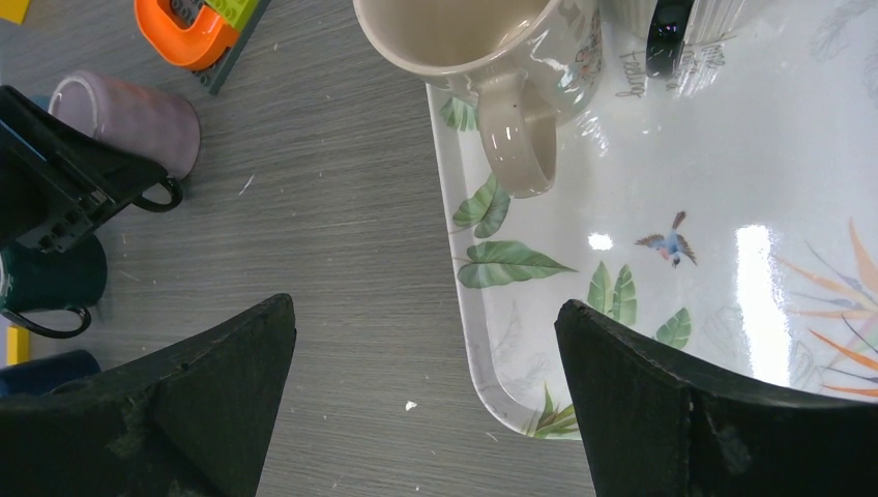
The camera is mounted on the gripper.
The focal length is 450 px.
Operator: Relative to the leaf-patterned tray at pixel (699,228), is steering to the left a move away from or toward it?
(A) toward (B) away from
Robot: B
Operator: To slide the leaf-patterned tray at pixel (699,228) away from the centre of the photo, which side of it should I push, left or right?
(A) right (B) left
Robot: B
